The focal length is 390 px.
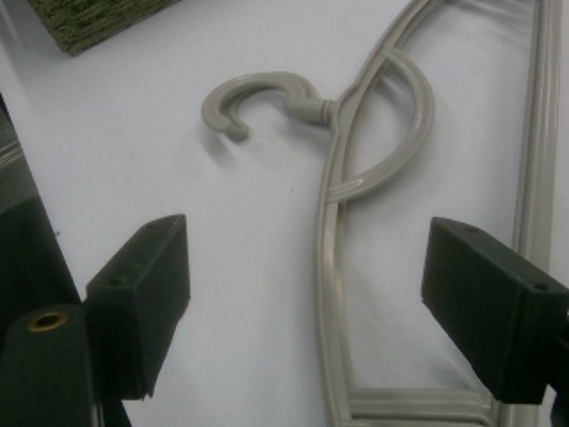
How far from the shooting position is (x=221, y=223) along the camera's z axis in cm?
21.5

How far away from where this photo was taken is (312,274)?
191 millimetres

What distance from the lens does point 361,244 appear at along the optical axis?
0.644ft

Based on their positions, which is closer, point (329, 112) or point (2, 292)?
point (329, 112)

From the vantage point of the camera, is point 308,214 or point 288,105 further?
point 288,105

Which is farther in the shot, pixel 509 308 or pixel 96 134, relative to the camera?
pixel 96 134

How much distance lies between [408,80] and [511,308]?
0.199 m

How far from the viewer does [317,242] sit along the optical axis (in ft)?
0.631

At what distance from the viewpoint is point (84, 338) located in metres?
0.061

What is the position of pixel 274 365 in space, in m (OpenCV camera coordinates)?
(-0.004, 0.067, 0.171)

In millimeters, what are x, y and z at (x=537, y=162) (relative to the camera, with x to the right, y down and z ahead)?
(129, -26, 200)

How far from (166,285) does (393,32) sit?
0.846ft

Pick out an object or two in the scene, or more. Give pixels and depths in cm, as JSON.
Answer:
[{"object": "hook", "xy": [235, 86], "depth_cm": 26.4}]

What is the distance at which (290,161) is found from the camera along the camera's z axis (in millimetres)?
231

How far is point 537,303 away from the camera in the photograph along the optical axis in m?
0.069

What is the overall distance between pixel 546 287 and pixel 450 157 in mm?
161

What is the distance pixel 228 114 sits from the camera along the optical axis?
256mm

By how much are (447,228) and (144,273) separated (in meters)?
0.068
